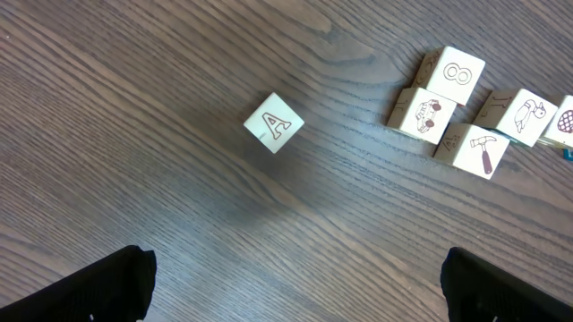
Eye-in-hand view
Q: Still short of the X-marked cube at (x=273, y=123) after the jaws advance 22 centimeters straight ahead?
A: no
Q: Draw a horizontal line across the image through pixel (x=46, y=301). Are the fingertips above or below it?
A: above
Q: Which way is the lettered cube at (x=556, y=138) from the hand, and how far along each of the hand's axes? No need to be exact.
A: right by 18 centimeters, up by 0 centimeters and forward by 11 centimeters
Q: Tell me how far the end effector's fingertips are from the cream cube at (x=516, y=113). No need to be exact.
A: 19 centimeters
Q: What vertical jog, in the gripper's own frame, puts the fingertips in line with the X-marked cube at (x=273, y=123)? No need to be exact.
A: up by 1 centimeter
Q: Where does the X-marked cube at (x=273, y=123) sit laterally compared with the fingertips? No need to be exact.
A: left by 1 centimeter
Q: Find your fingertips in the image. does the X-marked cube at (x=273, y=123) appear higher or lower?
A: higher
